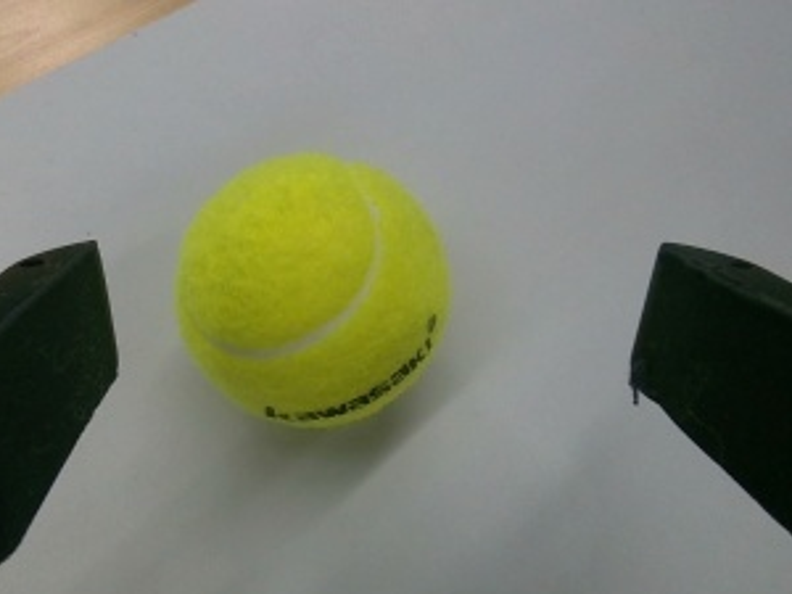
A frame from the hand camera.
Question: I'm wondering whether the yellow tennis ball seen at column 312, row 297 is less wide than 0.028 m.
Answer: no

